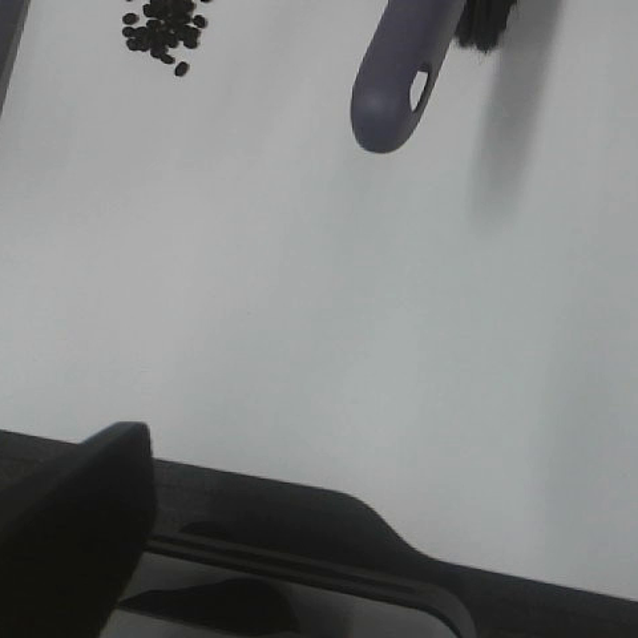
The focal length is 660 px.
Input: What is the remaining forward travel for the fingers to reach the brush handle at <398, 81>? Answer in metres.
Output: 0.176 m
